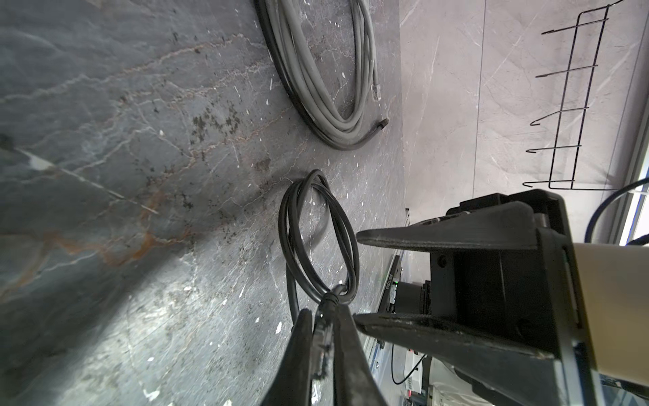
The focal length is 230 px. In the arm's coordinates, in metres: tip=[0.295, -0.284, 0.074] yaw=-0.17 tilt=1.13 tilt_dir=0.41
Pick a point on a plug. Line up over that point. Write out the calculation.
Plug: pixel (321, 342)
Where the gripper would land: (220, 295)
Offset right in the picture ≈ -0.015 m (measured in the arm's xy plane; from this camera angle, the point appears right of the landing spot)
Offset up in the picture ≈ 0.001 m
Picture right, in the arm's axes = (cos(yaw), sin(yaw)) = (cos(-0.17), sin(-0.17)) = (0.986, -0.169)
Picture up, in the arm's axes = (-sin(yaw), cos(yaw)) = (0.169, 0.986)
Move = offset right × picture right + offset up × picture up = -0.015 × (0.986, -0.169) + 0.001 × (0.169, 0.986) = (-0.015, 0.004) m
New position = tip + move = (0.295, -0.284) + (-0.015, 0.004) = (0.280, -0.280) m
Length of the move = √((-0.015)² + 0.004²) = 0.016 m
Already lined up (within 0.02 m)? 0.016 < 0.02, so yes
